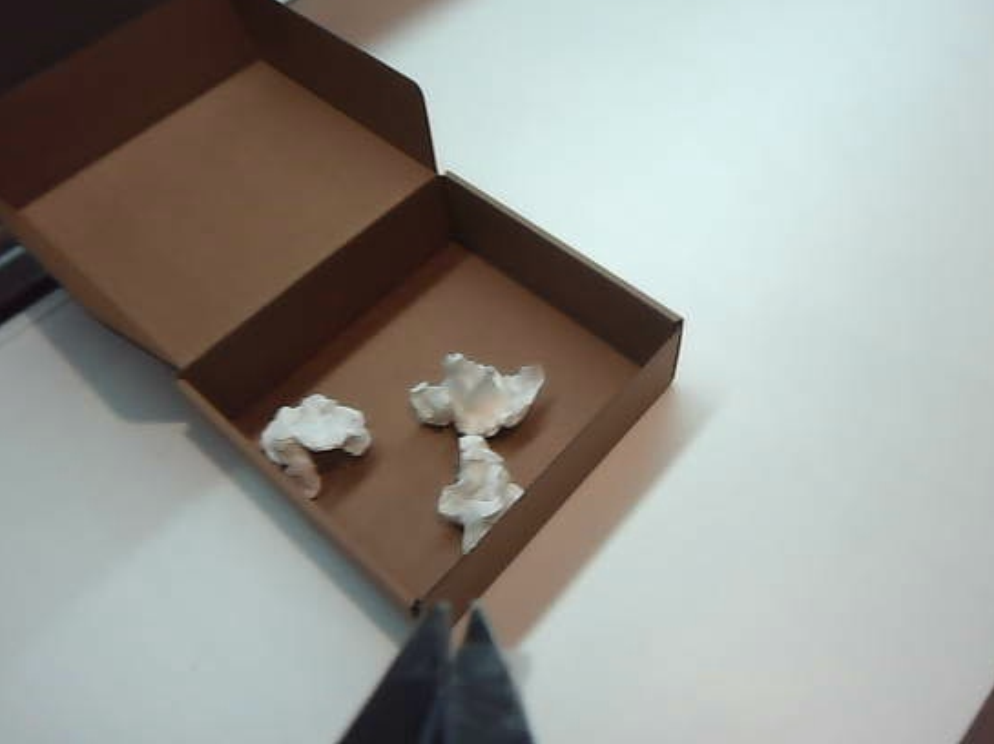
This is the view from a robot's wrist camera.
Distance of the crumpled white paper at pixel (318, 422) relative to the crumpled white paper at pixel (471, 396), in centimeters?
8.7
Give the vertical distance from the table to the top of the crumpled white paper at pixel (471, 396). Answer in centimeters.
4.4
